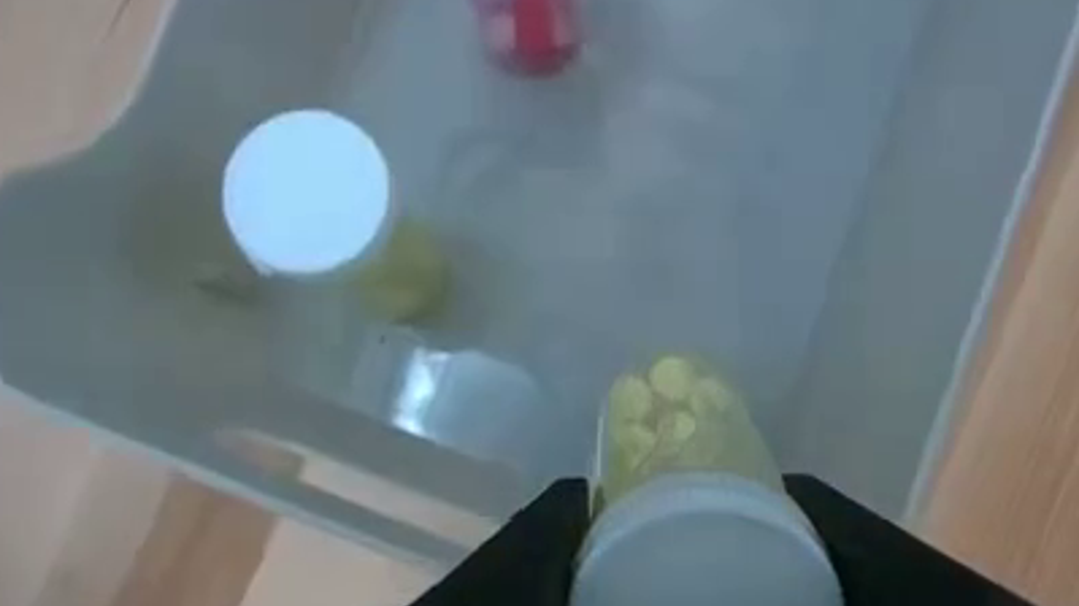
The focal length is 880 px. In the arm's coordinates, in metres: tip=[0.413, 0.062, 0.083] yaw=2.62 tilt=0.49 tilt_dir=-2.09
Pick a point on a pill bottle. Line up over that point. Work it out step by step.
Pill bottle: at (680, 423)
Going straight down, the gripper lands at: (696, 520)
Offset right in the picture ≈ -0.003 m
Offset up in the picture ≈ 0.012 m
Picture right, in the arm's axes = (cos(yaw), sin(yaw)) = (cos(2.62), sin(2.62)) = (-0.867, 0.498)
Picture up, in the arm's axes = (-sin(yaw), cos(yaw)) = (-0.498, -0.867)
Move = offset right · picture right + offset up · picture up = -0.003 · (-0.867, 0.498) + 0.012 · (-0.498, -0.867) = (-0.003, -0.012) m
Target = tip + move = (0.413, 0.062) + (-0.003, -0.012) = (0.410, 0.050) m
Distance to move = √((-0.003)² + (-0.012)²) = 0.012 m
Lined up before the move (within 0.02 m)? 0.012 < 0.02, so yes
